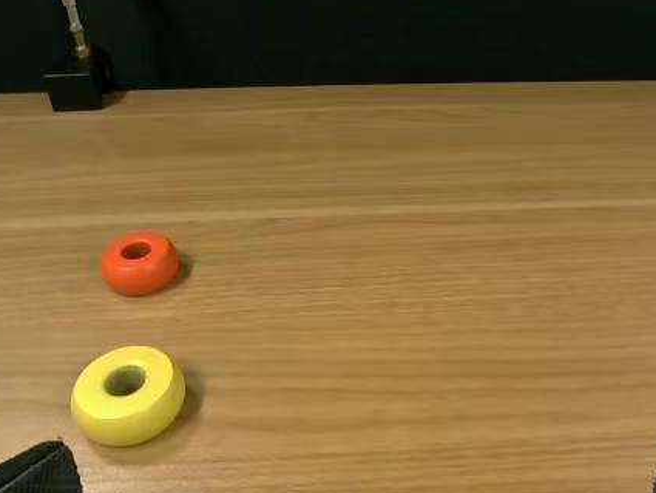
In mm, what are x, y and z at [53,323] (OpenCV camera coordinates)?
(-151, 43, 337)

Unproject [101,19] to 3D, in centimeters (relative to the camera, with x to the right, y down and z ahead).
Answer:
(-25.1, -25.2, 68.1)

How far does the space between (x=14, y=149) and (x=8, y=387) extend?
27.8 cm

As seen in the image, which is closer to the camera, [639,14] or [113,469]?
[113,469]

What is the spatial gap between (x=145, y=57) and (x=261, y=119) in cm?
24.2

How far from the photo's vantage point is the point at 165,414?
0.27m

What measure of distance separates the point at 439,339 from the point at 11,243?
28.2 cm

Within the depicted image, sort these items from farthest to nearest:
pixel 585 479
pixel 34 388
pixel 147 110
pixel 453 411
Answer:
1. pixel 147 110
2. pixel 34 388
3. pixel 453 411
4. pixel 585 479

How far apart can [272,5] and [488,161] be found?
32.5 cm

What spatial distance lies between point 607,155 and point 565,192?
0.243 feet

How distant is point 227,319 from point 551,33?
49.6 cm

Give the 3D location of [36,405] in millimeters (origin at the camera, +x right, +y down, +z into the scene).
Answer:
(-139, 76, 291)

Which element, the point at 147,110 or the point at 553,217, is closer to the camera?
the point at 553,217

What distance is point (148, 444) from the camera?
0.27m

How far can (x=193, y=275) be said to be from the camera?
366 millimetres

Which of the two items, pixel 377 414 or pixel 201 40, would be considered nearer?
pixel 377 414

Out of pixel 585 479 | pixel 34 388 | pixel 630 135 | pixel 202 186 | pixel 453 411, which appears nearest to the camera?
pixel 585 479

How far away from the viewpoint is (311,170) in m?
0.46

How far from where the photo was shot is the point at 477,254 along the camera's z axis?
37.0 centimetres

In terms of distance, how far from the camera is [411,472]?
25.2 centimetres

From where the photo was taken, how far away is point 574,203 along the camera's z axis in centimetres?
41.4

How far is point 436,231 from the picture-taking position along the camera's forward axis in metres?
0.39

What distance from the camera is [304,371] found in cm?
30.0
